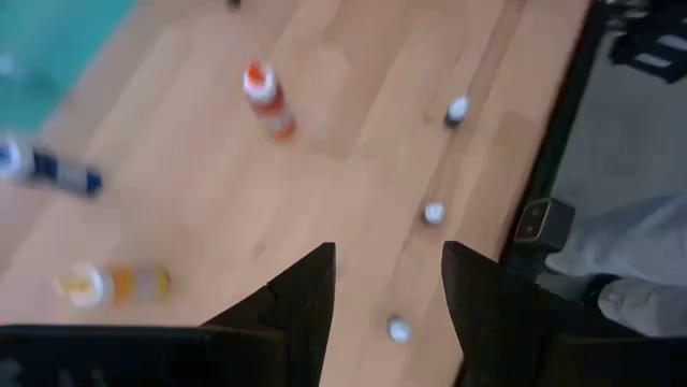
How far is the point at (29,37) from me, looking through this camera (centimeters)? Round it. Digits only. 43
Checking: how far is the point at (163,264) from my camera right now (centimeters)? Round it. Digits only. 37
Could you estimate how far the point at (113,316) is from the camera (centimeters)? Round it. Digits only. 36
Give me the depth of the point at (125,59). (in centimeters) Round it. Digits only. 42
